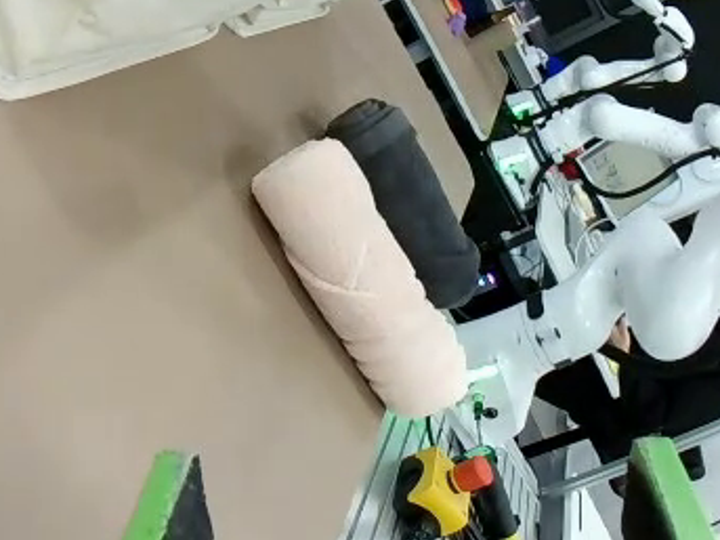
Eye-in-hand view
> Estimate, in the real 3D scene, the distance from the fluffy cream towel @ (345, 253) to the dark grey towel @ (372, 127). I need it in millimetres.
Between the fluffy cream towel @ (345, 253) and the dark grey towel @ (372, 127), the distance is 178 millimetres.
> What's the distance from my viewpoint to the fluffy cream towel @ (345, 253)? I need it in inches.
From the lens, the fluffy cream towel @ (345, 253) is about 20.4 inches away.
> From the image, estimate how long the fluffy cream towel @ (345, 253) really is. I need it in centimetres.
The maximum extent of the fluffy cream towel @ (345, 253) is roughly 21.6 centimetres.
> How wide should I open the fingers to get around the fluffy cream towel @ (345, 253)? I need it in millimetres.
The fluffy cream towel @ (345, 253) is approximately 73 millimetres in width.
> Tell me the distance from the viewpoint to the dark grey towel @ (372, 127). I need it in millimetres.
In camera coordinates, the dark grey towel @ (372, 127) has a depth of 657 millimetres.
